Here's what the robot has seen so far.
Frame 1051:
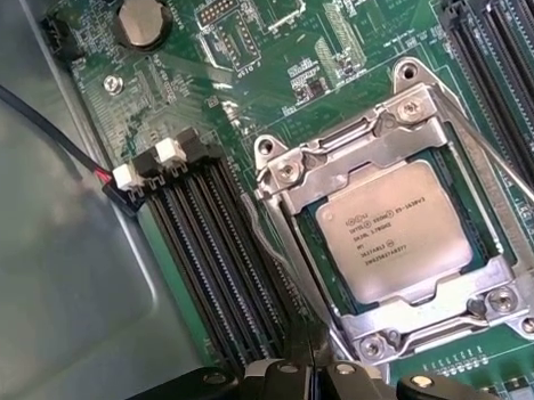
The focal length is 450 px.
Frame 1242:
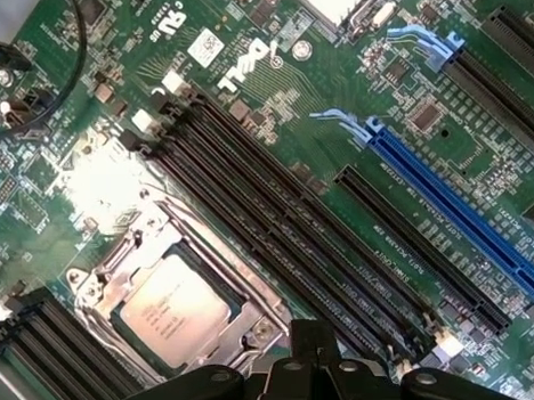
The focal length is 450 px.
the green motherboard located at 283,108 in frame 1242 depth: 0.190 m
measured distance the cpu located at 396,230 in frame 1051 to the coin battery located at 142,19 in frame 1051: 0.124 m
